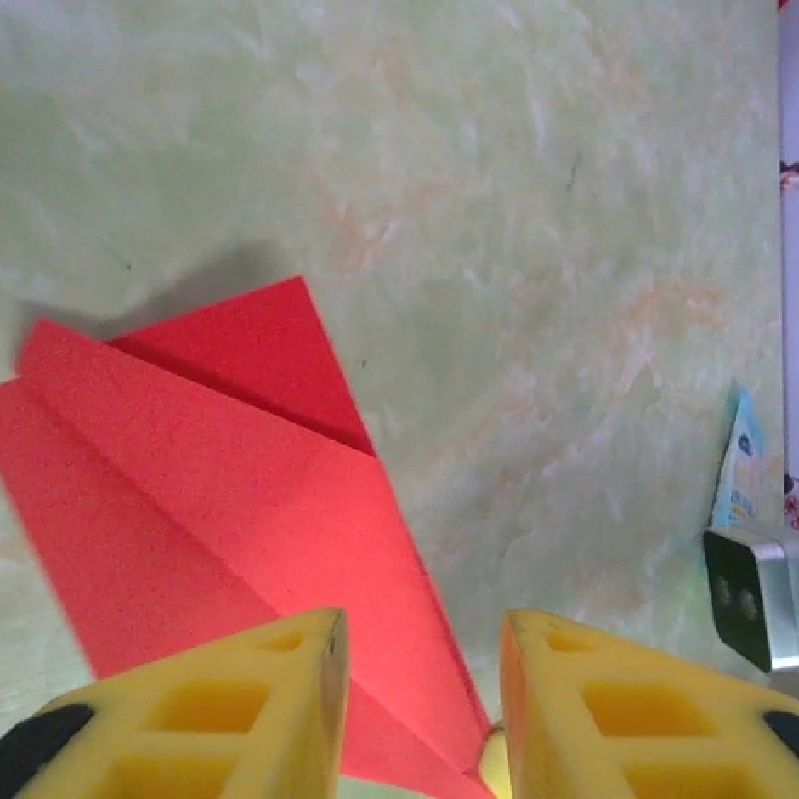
TCP to the slim red paper plane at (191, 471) along tool axis (cm): 7.9
the slim red paper plane left/right of gripper: left
